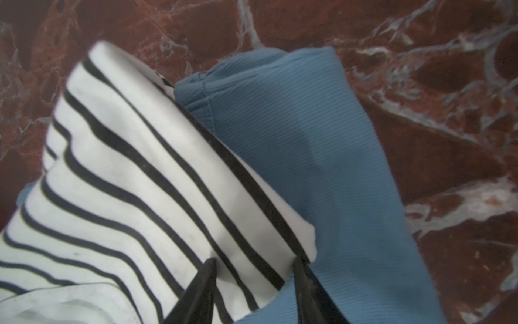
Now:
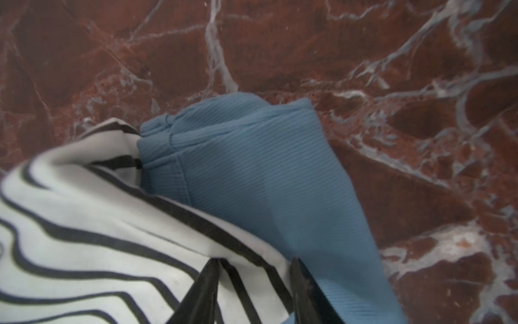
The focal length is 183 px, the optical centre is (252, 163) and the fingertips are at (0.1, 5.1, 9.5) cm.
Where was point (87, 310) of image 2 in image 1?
[111, 248]
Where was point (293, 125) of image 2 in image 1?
[317, 66]
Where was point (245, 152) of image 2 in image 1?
[271, 93]
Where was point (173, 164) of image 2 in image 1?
[204, 107]
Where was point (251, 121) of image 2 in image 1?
[278, 63]
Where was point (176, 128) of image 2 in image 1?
[208, 80]
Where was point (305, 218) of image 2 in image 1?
[326, 158]
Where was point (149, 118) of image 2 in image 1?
[183, 78]
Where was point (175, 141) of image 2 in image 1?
[208, 87]
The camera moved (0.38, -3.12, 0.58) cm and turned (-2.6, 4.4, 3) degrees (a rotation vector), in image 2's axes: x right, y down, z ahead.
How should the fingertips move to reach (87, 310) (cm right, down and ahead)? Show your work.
Match in image 1: (111, 248)
Lens distortion: small
Corrected for the turn = (111, 248) rotated by (2.6, -4.4, -3) degrees = (95, 251)
Parallax in y = 251 - 310 = -59 px
Pixels from centre = 251 - 163 = 88 px
Depth = (focal length * move down - pixels from centre * move ahead) / parallax = (183 * (-3.12) - 88 * 0.58) / (-59) = (-570.96 - 51.04) / (-59) = -622 / (-59) = 10.5 cm
Right of the camera: about -9.5 cm
Down from the camera: about 7.9 cm
Offset = (right, down, depth) - fingertips = (-9.5, 7.9, 10.5) - (0.1, 5.1, 9.5) = (-9.6, 2.8, 1.0) cm
Would closing now pinch that exact spot? no
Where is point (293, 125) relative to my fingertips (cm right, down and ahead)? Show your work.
Match in image 1: (317, 66)
Lens distortion: small
Corrected for the turn = (317, 66) rotated by (2.6, -4.4, -3) degrees = (298, 55)
Parallax in y = 55 - 125 = -70 px
Pixels from centre = 55 - 163 = -108 px
Depth = (focal length * move down - pixels from centre * move ahead) / parallax = (183 * (-3.12) - (-108) * 0.58) / (-70) = (-570.96 - (-62.64)) / (-70) = -508.32 / (-70) = 7.3 cm
Right of the camera = (x - centre x) * depth / focal length = (293 - 252) * 7.3 / 183 = 1.6 cm
Down from the camera = (y - centre y) * depth / focal length = (125 - 163) * 7.3 / 183 = -1.5 cm
Offset = (right, down, depth) - fingertips = (1.6, -1.5, 7.3) - (0.1, 5.1, 9.5) = (1.5, -6.6, -2.2) cm
Would closing now pinch that exact spot? no
